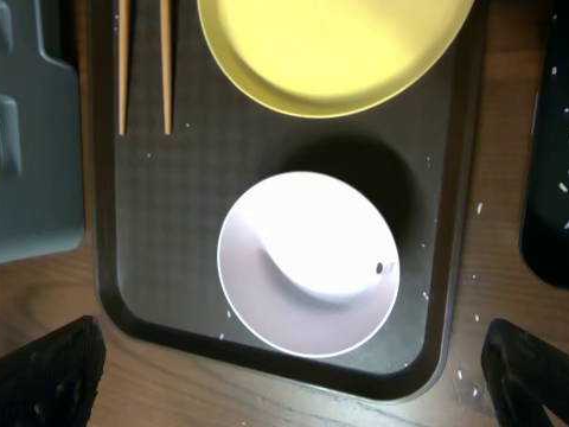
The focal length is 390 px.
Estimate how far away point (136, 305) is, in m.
0.35
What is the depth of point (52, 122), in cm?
32.7
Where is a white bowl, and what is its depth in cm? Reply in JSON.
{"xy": [308, 260], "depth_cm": 28.8}
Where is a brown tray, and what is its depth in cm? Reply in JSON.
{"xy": [171, 182], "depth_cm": 32.3}
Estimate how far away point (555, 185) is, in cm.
23.1
